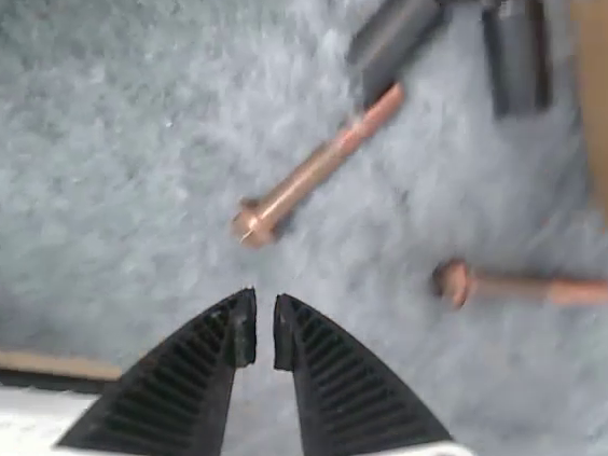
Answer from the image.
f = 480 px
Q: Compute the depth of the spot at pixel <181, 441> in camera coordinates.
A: 3.2 in.
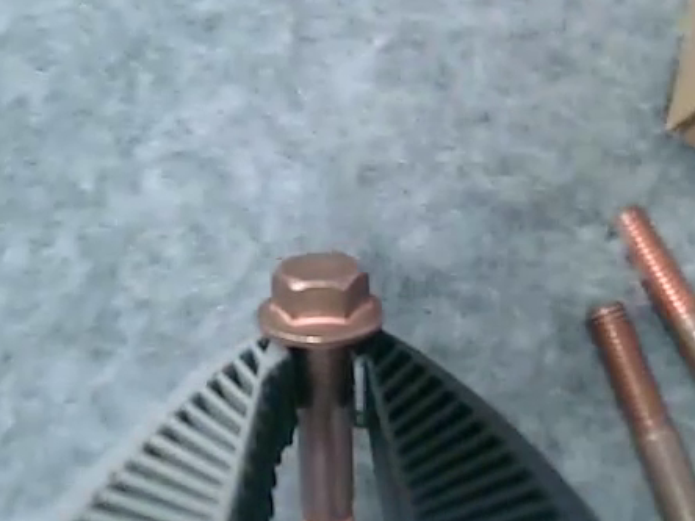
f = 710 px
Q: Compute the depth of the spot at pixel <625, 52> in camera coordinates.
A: 6.3 in.
